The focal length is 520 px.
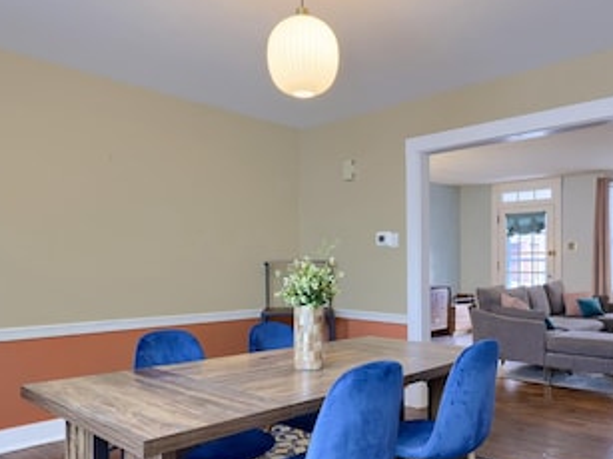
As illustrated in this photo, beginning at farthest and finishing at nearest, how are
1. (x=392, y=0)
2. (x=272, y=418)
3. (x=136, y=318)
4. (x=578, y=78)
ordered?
(x=136, y=318), (x=578, y=78), (x=392, y=0), (x=272, y=418)

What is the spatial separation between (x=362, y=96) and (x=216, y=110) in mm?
1267

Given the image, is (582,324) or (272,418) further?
(582,324)

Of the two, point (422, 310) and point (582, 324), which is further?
point (582, 324)

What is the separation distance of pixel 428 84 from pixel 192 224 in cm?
220

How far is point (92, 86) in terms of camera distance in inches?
156

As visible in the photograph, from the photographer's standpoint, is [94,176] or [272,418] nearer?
[272,418]

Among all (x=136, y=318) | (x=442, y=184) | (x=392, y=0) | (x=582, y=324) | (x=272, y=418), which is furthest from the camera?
(x=442, y=184)

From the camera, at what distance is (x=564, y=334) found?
4.99 metres

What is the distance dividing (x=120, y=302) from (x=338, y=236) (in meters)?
2.00

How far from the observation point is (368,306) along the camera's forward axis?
15.3 feet

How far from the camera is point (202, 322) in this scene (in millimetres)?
4471

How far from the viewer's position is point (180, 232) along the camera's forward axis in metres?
4.39

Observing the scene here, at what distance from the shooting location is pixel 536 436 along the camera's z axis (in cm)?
352

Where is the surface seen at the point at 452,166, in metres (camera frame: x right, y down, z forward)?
(2.11, -0.87, 7.51)

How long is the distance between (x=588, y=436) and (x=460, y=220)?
6705mm

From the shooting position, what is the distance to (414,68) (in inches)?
147

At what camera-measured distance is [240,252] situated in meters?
4.77

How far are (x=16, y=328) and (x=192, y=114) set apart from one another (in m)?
2.12

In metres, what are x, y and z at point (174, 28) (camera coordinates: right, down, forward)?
(-0.76, -1.16, 3.24)

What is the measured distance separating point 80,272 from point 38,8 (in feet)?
5.59

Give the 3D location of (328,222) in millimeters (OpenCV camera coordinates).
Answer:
(225, -45, 5037)

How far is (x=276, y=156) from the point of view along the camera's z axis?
202 inches
